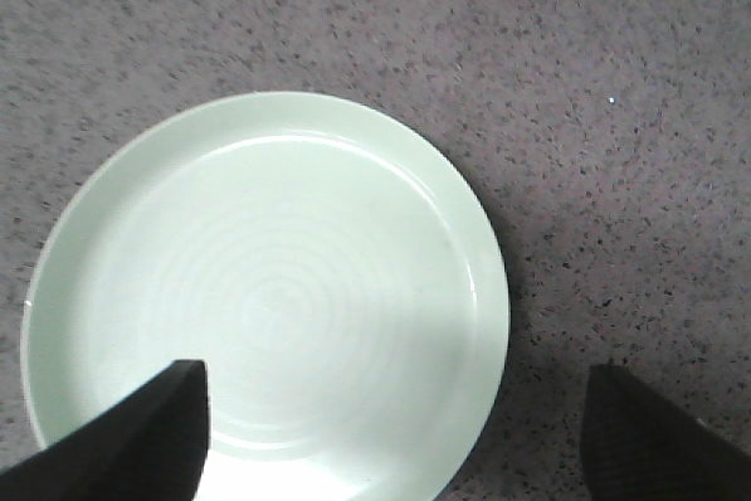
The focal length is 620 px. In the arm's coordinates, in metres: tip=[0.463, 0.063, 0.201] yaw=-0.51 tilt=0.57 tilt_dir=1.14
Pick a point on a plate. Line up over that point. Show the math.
Plate: at (266, 324)
Where the gripper would land: (412, 387)
Offset right in the picture: about -0.063 m
Offset up in the picture: about 0.025 m
Picture right, in the arm's axes = (cos(yaw), sin(yaw)) = (cos(-0.51), sin(-0.51)) = (0.873, -0.488)
Picture up, in the arm's axes = (-sin(yaw), cos(yaw)) = (0.488, 0.873)
Move = offset right * picture right + offset up * picture up = -0.063 * (0.873, -0.488) + 0.025 * (0.488, 0.873) = (-0.043, 0.053) m
New position = tip + move = (0.463, 0.063) + (-0.043, 0.053) = (0.420, 0.116) m
Distance to move = sqrt((-0.043)^2 + 0.053^2) = 0.068 m
Lined up to begin with (within 0.02 m)? 0.068 >= 0.02, so no
